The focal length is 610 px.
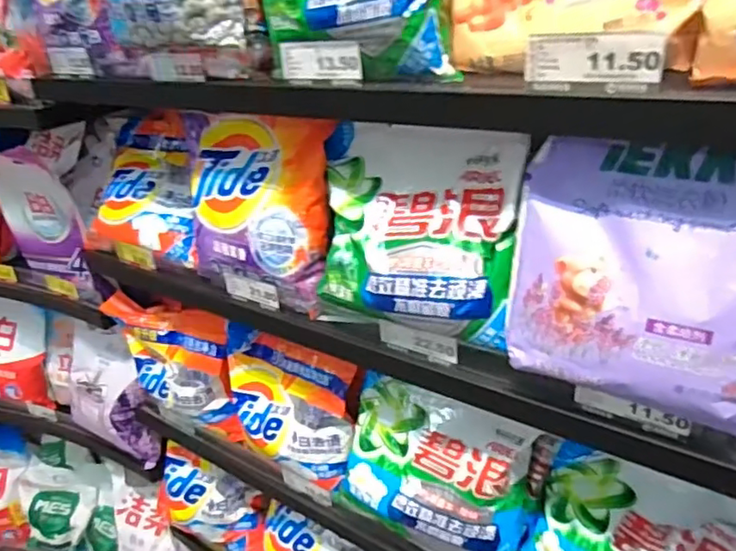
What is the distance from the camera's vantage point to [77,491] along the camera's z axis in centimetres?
156.3

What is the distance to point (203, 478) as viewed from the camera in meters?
1.139

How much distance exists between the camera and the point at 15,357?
1356mm

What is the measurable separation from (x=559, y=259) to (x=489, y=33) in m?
0.202

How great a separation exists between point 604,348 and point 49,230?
98.0cm

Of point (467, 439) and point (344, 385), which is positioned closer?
point (467, 439)

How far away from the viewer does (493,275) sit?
0.561m

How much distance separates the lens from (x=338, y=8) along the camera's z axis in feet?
1.727

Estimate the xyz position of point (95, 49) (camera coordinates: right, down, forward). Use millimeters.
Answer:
(-343, -285, 755)

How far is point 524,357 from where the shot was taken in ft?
1.767

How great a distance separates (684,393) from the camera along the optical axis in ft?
1.522

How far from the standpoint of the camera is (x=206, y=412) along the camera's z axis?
98.5cm

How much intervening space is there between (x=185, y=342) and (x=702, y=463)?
73.1cm

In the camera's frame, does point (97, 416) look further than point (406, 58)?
Yes

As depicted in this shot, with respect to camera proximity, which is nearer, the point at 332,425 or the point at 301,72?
the point at 301,72

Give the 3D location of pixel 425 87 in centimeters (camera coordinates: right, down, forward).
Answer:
(4.8, -15.9, 53.2)

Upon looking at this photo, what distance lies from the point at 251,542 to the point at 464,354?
75.7cm

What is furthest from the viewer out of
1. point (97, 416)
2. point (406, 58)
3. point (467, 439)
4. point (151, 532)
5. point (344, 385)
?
point (151, 532)

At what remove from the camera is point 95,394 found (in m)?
1.159

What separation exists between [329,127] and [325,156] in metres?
0.032

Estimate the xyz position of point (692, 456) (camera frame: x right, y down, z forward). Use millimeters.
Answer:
(264, 150, 512)

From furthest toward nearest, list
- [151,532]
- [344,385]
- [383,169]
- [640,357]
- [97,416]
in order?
[151,532], [97,416], [344,385], [383,169], [640,357]

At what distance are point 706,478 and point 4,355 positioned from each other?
142.1 centimetres
